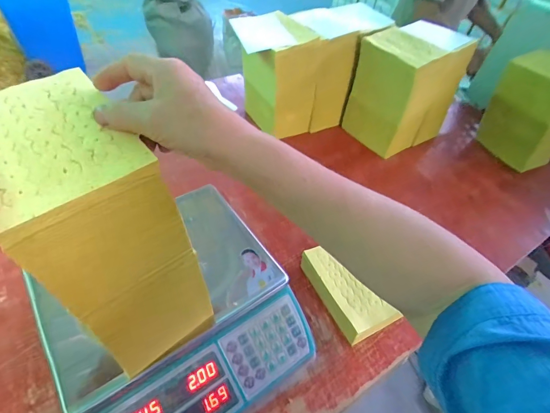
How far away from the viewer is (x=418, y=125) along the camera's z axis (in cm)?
79.5

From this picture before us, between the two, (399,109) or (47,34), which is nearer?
(399,109)

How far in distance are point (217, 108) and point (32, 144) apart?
14.5 cm

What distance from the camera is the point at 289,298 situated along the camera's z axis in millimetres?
467

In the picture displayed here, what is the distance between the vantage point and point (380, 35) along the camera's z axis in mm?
732

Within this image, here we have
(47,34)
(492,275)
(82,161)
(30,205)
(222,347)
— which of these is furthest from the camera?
(47,34)

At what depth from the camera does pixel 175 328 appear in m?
0.375

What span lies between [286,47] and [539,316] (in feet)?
1.971

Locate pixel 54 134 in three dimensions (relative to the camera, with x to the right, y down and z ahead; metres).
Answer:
(-0.174, -0.057, 0.253)

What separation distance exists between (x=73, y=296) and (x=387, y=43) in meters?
0.746

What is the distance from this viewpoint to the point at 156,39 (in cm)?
225.9

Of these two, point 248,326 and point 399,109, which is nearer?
point 248,326

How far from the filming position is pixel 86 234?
246mm

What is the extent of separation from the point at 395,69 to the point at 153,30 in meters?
2.117

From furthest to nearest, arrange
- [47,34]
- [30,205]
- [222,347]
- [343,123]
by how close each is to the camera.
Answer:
[47,34]
[343,123]
[222,347]
[30,205]

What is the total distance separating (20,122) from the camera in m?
0.259

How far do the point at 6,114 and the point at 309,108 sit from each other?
65.0 cm

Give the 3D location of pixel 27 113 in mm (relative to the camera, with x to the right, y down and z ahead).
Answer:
(-205, -77, 266)

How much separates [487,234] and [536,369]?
0.679m

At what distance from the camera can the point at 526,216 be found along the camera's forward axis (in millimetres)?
699

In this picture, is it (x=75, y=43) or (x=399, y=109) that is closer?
(x=399, y=109)

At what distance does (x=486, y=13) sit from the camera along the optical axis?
5.057 feet

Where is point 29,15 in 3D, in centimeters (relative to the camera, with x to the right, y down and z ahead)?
(-149.8, -116.5, 196.1)
